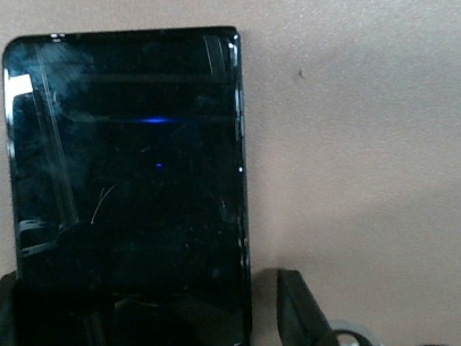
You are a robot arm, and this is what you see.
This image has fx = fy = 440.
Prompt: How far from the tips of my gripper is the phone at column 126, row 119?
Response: Something like 71 millimetres.

